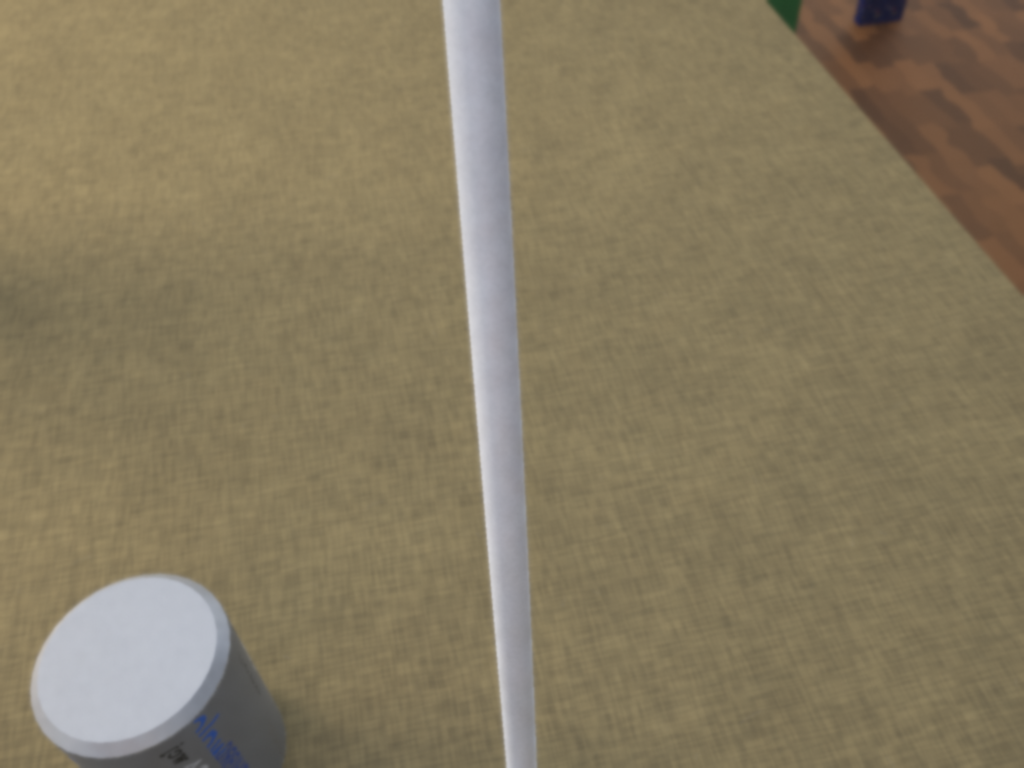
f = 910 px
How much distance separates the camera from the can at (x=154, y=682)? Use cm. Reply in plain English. Seen from the camera, the can at (x=154, y=682) lies at a depth of 33.6 cm.
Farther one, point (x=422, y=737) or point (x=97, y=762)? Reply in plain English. Of point (x=422, y=737) and point (x=97, y=762), the one with the larger depth is point (x=422, y=737).
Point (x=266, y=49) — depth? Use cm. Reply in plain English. From the lens, point (x=266, y=49) is about 87.3 cm away.
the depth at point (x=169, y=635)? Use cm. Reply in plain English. The distance between the lens and point (x=169, y=635) is 34.8 cm.
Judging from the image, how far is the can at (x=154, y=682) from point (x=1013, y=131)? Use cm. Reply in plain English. The can at (x=154, y=682) and point (x=1013, y=131) are 258.8 cm apart.
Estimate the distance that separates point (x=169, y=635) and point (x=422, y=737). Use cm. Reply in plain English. The real-world distance between point (x=169, y=635) and point (x=422, y=737) is approximately 14.0 cm.
